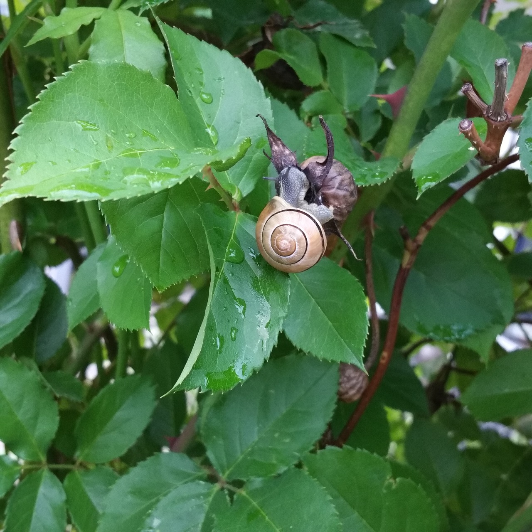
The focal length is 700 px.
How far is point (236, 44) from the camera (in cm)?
28.6
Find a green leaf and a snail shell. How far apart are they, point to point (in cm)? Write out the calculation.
Green leaf: at (235, 305), depth ≈ 17.9 cm
Snail shell: at (289, 237), depth ≈ 18.4 cm
Difference in the image plane ≈ 2.3 cm
Depth difference = 18.4 - 17.9 = 0.5 cm
Total distance = √(difference in the image plane² + depth difference²) = √(2.3² + 0.5²) = 2.4 cm
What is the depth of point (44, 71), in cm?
29.8
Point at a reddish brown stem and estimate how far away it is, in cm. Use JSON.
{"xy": [399, 290], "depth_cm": 24.9}
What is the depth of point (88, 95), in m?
0.169
